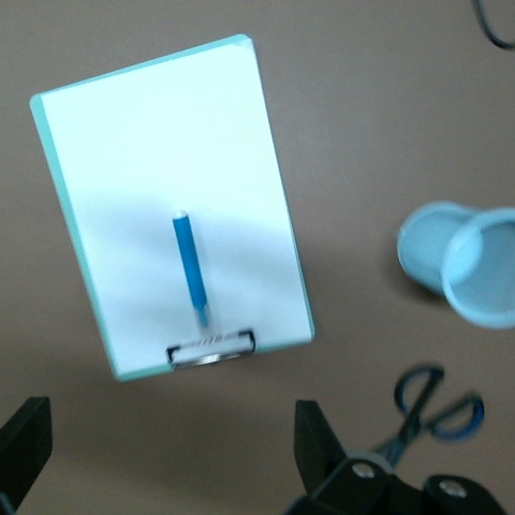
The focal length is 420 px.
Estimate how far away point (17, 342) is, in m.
0.458
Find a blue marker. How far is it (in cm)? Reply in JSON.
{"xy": [181, 220], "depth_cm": 41.0}
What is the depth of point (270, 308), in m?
0.432
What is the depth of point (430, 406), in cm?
44.3
